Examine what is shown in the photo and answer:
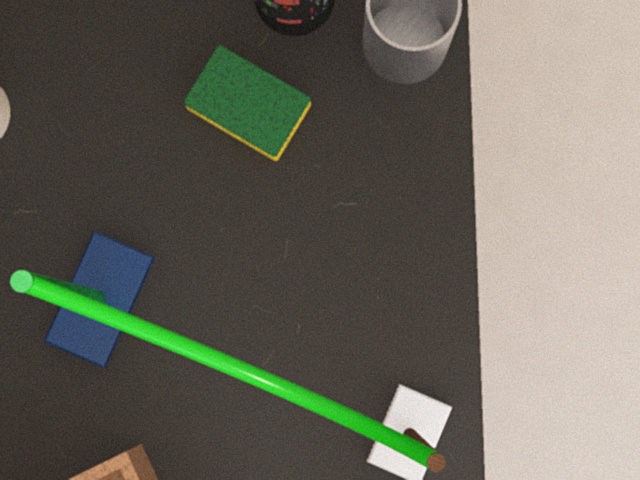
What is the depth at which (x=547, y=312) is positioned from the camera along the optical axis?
1924mm

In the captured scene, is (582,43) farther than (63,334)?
Yes

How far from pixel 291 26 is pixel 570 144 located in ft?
3.465

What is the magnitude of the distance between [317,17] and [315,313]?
268 mm

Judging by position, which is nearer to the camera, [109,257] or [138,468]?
[138,468]

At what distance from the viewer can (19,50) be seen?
1038mm

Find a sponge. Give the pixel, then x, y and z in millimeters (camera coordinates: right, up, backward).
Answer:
[247,102], at (-66, 125, -1005)

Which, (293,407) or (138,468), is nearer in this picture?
(138,468)

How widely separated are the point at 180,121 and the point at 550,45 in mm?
1110

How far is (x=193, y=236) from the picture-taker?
1.019m

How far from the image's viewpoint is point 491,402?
191.0 centimetres

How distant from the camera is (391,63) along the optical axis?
0.970 metres

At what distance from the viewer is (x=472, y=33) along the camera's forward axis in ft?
6.480

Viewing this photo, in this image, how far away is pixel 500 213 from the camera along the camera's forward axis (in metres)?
1.942

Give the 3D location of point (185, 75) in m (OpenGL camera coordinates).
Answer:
(-0.125, 0.153, -1.034)

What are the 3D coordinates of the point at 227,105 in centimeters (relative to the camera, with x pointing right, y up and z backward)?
(-8.4, 12.2, -100.5)

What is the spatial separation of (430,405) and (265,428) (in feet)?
0.492

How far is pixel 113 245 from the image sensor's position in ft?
3.293
